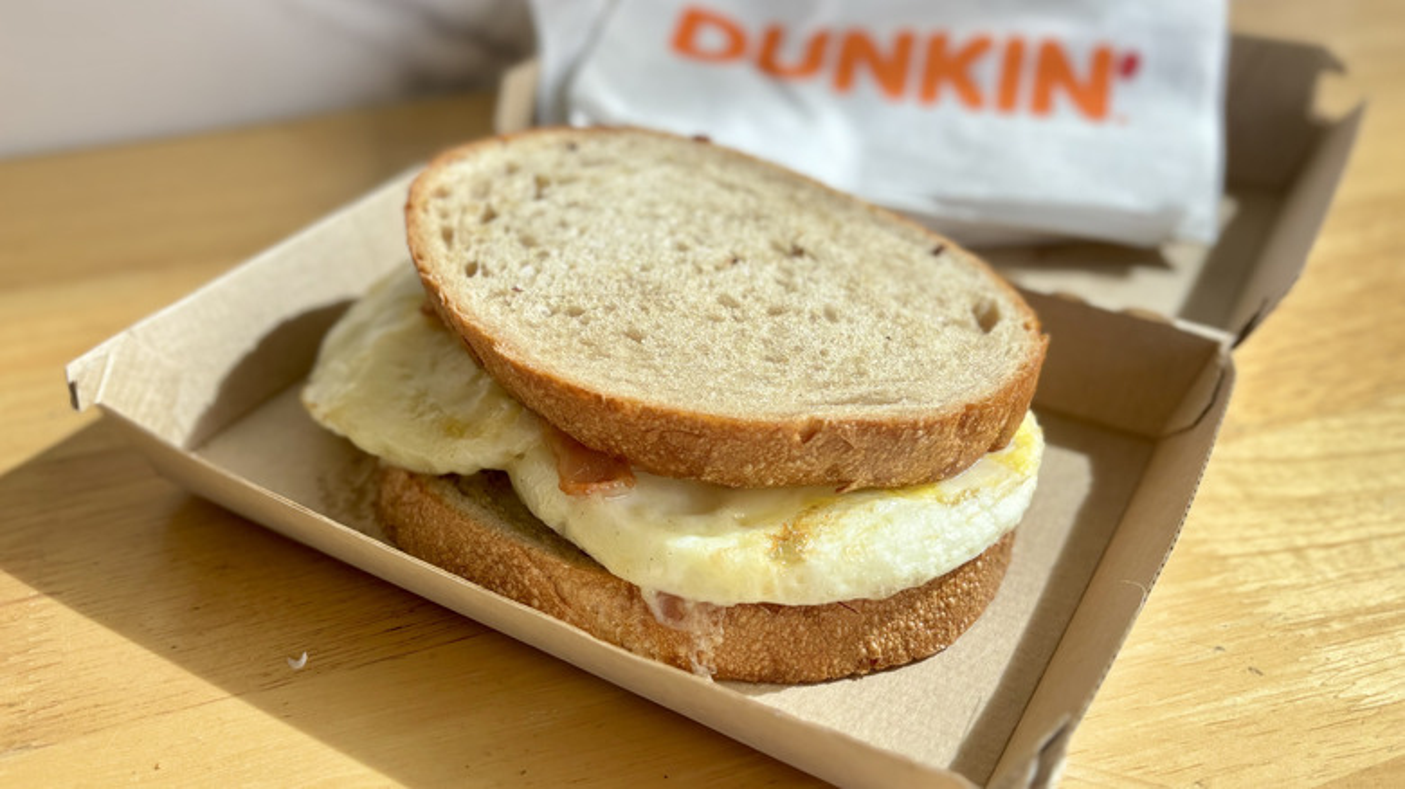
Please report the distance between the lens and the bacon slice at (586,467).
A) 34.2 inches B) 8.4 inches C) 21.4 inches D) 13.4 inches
D) 13.4 inches
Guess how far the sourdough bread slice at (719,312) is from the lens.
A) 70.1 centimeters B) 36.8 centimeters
B) 36.8 centimeters
